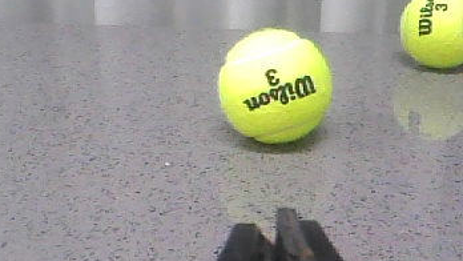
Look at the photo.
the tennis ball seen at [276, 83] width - 0.063 meters
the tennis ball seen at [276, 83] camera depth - 0.363 meters
